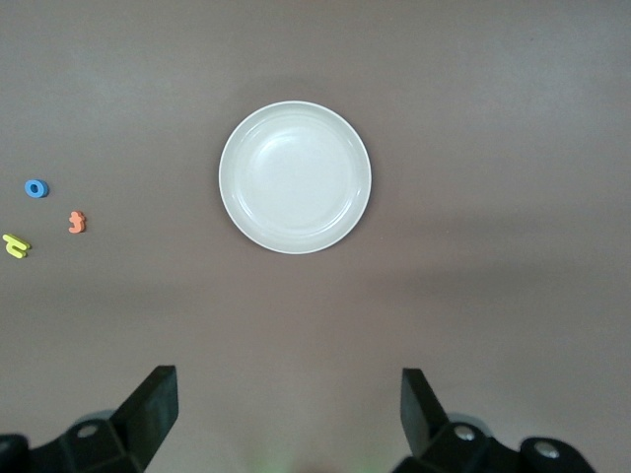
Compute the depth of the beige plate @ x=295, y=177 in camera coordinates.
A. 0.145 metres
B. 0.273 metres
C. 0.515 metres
C
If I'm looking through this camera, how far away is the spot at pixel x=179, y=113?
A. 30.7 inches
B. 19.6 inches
B
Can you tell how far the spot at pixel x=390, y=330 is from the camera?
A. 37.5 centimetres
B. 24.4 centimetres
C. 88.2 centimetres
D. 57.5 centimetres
D
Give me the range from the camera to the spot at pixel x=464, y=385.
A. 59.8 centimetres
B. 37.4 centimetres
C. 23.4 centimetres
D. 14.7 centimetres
A
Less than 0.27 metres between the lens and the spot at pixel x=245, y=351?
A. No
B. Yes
A
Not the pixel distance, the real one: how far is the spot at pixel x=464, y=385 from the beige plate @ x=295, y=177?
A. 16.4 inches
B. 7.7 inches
A
